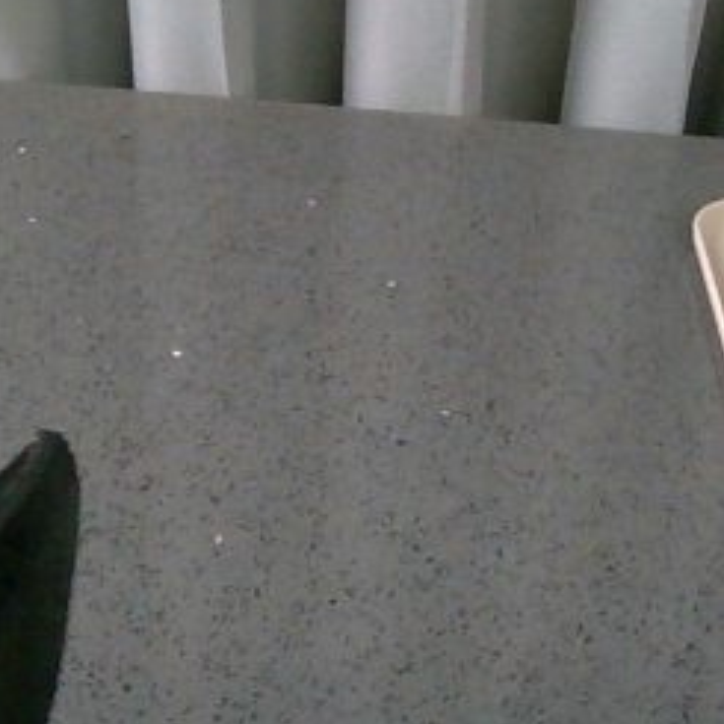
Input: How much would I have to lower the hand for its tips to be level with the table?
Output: about 23.3 centimeters
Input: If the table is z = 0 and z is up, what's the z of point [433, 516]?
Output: about 0.0 centimeters
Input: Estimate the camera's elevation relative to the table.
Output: about 30.4 centimeters
